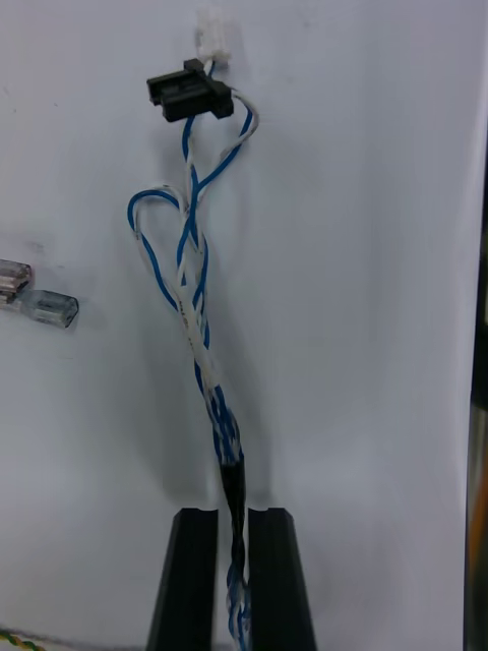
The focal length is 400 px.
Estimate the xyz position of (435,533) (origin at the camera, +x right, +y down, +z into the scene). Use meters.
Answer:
(0.059, 0.061, 0.117)

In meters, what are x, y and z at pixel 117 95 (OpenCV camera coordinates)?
(-0.024, -0.046, 0.079)

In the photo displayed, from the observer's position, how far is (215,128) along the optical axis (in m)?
0.081

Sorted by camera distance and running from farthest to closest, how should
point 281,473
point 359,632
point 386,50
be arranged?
1. point 359,632
2. point 281,473
3. point 386,50

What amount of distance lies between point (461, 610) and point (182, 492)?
99 mm

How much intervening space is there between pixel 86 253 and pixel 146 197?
0.061ft

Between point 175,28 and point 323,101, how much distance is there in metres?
0.032

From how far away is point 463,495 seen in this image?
112 millimetres

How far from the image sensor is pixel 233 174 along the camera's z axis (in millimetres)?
84

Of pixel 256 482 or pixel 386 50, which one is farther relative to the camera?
pixel 256 482

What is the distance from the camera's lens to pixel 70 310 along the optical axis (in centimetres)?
9.2

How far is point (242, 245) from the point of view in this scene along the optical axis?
0.293 ft

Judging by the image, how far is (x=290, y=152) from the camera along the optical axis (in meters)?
0.083

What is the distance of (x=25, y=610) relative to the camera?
126mm

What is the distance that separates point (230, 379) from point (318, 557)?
0.213 ft

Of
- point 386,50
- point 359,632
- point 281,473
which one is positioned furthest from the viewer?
point 359,632

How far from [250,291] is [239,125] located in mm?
35

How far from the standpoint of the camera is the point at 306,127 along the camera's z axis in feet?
0.267

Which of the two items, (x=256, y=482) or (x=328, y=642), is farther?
(x=328, y=642)

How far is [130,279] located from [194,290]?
1.5cm

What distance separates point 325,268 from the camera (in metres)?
0.091

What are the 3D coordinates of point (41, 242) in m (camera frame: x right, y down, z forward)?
(-0.043, -0.018, 0.089)

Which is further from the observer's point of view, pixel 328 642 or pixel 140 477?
pixel 328 642
